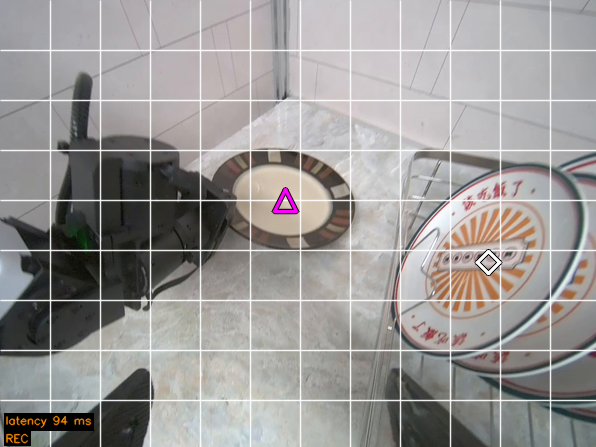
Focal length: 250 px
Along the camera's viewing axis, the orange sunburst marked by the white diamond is 223 millimeters out.
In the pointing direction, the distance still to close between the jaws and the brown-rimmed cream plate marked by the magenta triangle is 346 millimeters.
